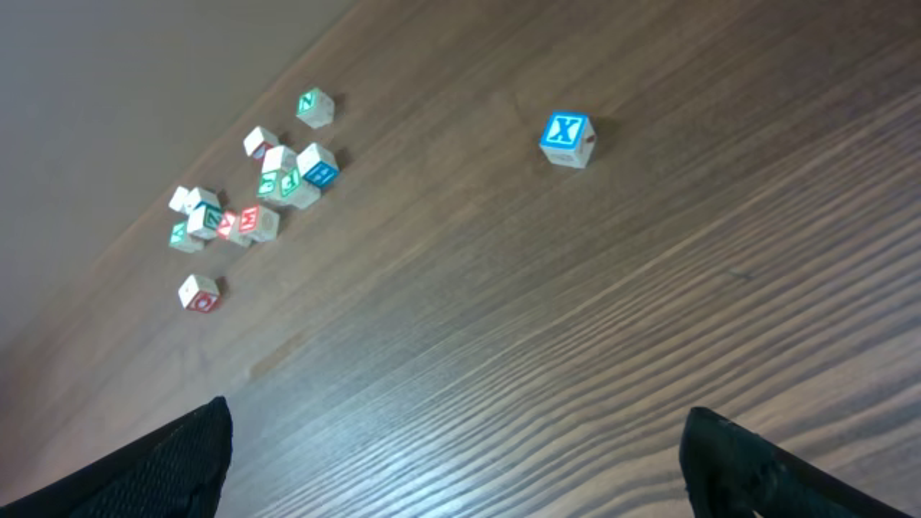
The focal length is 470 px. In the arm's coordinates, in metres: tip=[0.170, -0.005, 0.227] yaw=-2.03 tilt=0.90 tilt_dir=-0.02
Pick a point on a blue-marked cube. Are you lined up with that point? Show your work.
Blue-marked cube: pixel (567, 141)
Spot straight below the gripper: (636, 433)
Error right in the picture ≈ -0.019 m
Error up in the picture ≈ 0.203 m
Picture right, in the arm's axes = (cos(yaw), sin(yaw)) = (cos(-2.03), sin(-2.03)) = (-0.443, -0.896)
Picture up, in the arm's axes = (-sin(yaw), cos(yaw)) = (0.896, -0.443)
Move = error right × picture right + error up × picture up = -0.019 × (-0.443, -0.896) + 0.203 × (0.896, -0.443) = (0.190, -0.073) m
New position = tip + move = (0.170, -0.005) + (0.190, -0.073) = (0.360, -0.078) m
Length of the move = √(0.190² + (-0.073)²) = 0.204 m
Lined up (within 0.02 m)? 0.204 ≥ 0.02, so no
